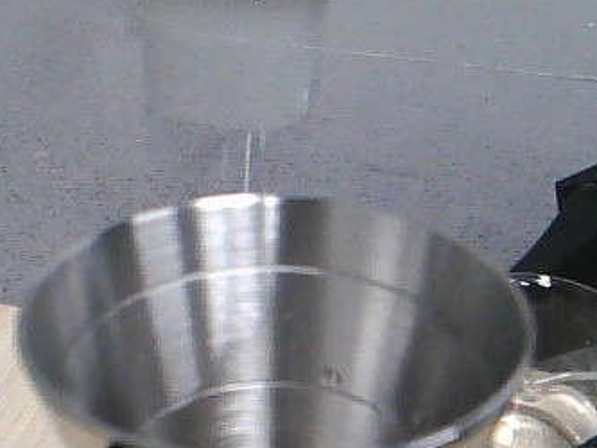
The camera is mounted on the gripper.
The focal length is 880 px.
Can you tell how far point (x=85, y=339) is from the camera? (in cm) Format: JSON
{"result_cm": 9.2}

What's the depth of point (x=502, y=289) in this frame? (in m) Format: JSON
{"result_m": 0.087}

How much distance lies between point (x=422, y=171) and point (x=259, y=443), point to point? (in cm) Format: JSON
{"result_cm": 44.0}

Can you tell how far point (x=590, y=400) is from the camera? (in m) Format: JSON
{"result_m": 0.245}

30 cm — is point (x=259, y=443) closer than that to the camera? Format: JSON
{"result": true}

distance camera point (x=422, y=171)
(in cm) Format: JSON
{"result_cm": 53.9}

